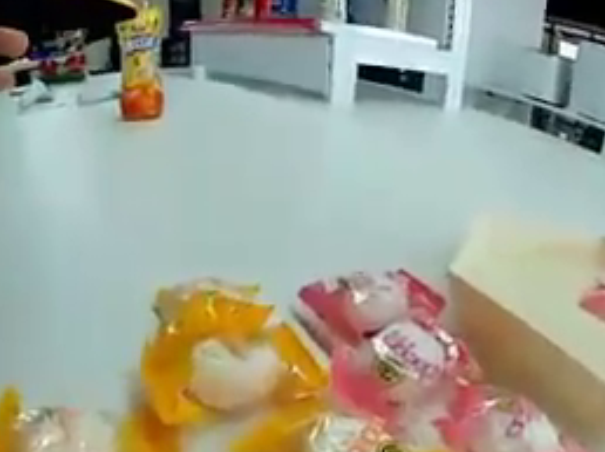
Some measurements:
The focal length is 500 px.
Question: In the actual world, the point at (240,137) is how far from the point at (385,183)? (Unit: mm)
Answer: 221 mm

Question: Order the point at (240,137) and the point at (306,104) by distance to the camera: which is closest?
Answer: the point at (240,137)

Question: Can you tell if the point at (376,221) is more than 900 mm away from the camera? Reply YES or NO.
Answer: NO

